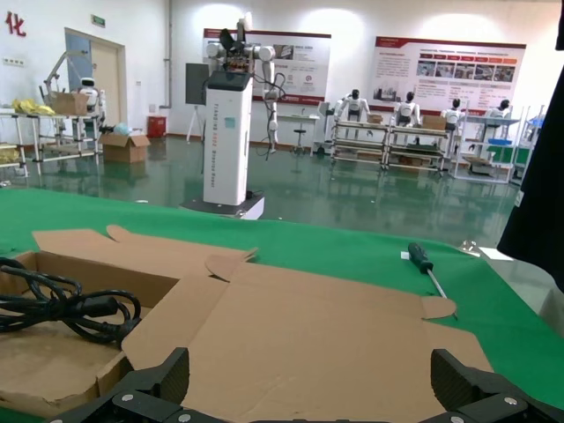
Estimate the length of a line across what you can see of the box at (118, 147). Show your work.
True span ≈ 57.6 cm
Endpoints: (104, 147), (145, 149)
Span in pixels = √((145 − 104)² + (149 − 147)²) = 41 px
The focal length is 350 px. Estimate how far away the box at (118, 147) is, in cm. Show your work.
Distance = focal length × true span / span in pixels = 350 × 57.6 / 41 = 491.7 cm
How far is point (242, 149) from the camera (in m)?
2.512
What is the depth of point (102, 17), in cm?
520.7
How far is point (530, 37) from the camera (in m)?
5.659
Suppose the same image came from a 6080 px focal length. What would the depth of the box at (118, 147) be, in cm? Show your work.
Distance = focal length × true span / span in pixels = 6080 × 57.6 / 41 = 8541.7 cm
